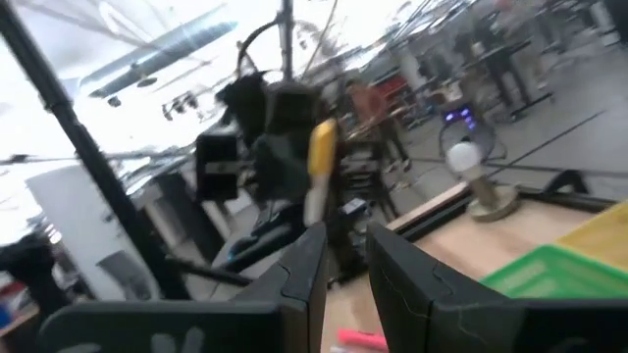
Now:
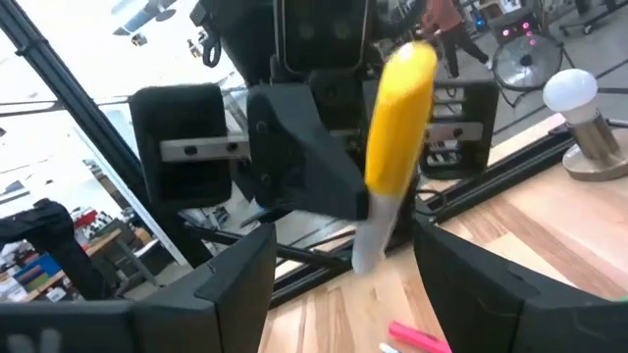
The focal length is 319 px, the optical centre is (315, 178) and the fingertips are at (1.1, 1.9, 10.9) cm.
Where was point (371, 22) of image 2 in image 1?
[318, 109]
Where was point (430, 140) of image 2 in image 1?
[350, 173]
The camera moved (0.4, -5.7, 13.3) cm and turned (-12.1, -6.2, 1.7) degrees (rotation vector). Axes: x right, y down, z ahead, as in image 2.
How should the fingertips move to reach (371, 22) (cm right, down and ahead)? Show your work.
Match in image 1: (318, 109)
Lens distortion: small
Corrected for the turn = (318, 109) rotated by (12.1, 6.2, -1.7) degrees = (351, 33)
Disparity in x = 351 − 371 = -20 px
Pixels from centre = 351 − 315 = 36 px
Depth = (focal length × move right − pixels from centre × move ahead) ÷ disparity = (319 × 0.4 − 36 × 13.3) ÷ (-20) = (127.6 − 478.8) ÷ (-20) = -351.2 ÷ (-20) = 17.6 cm
Right of the camera = (x − centre x) × depth ÷ focal length = (371 − 315) × 17.6 ÷ 319 = 3.1 cm
Down from the camera = (y − centre y) × depth ÷ focal length = (22 − 178) × 17.6 ÷ 319 = -8.6 cm
Offset = (right, down, depth) − fingertips = (3.1, -8.6, 17.6) − (1.1, 1.9, 10.9) = (2.0, -10.5, 6.7) cm
Between the fingers? no
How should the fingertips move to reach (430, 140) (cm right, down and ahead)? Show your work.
Match in image 1: (350, 173)
Lens distortion: small
Corrected for the turn = (350, 173) rotated by (12.1, 6.2, -1.7) degrees = (386, 102)
Disparity in x = 386 − 430 = -44 px
Pixels from centre = 386 − 315 = 71 px
Depth = (focal length × move right − pixels from centre × move ahead) ÷ disparity = (319 × 0.4 − 71 × 13.3) ÷ (-44) = (127.6 − 944.3) ÷ (-44) = -816.7 ÷ (-44) = 18.6 cm
Right of the camera = (x − centre x) × depth ÷ focal length = (430 − 315) × 18.6 ÷ 319 = 6.7 cm
Down from the camera = (y − centre y) × depth ÷ focal length = (140 − 178) × 18.6 ÷ 319 = -2.2 cm
Offset = (right, down, depth) − fingertips = (6.7, -2.2, 18.6) − (1.1, 1.9, 10.9) = (5.6, -4.1, 7.7) cm
Between the fingers? no
